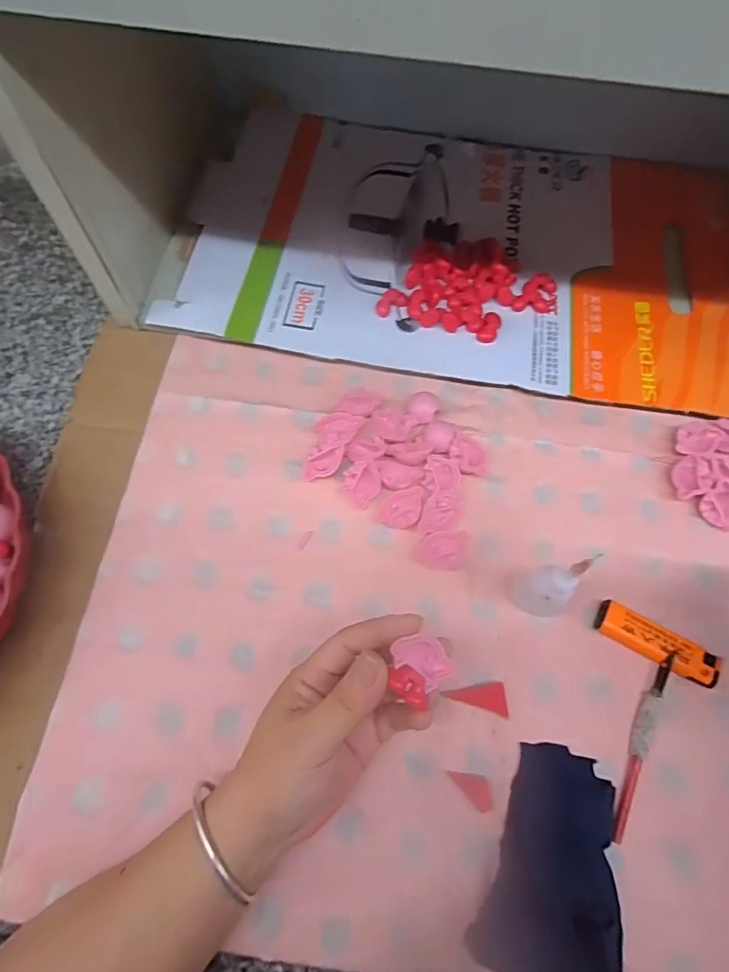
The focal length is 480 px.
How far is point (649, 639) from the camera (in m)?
0.323
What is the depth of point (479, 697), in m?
0.313
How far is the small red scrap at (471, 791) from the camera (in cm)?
29.7
